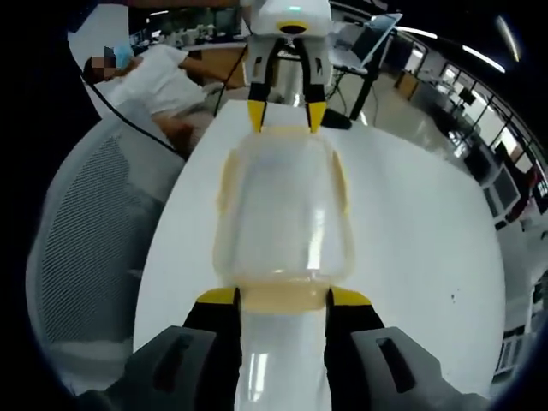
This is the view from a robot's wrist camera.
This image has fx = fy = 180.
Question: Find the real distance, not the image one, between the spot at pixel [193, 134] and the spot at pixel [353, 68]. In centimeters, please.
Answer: 58.7

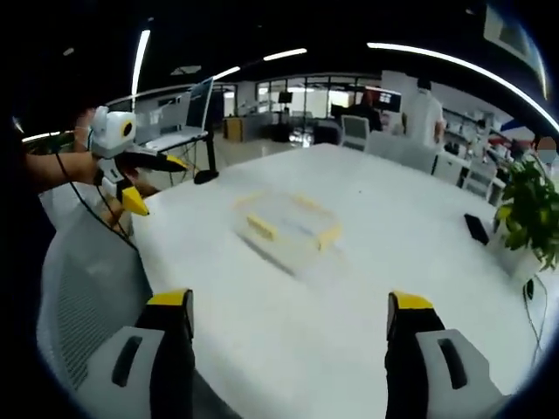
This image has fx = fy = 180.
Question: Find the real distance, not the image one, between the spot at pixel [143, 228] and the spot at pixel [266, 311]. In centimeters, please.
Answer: 37.2

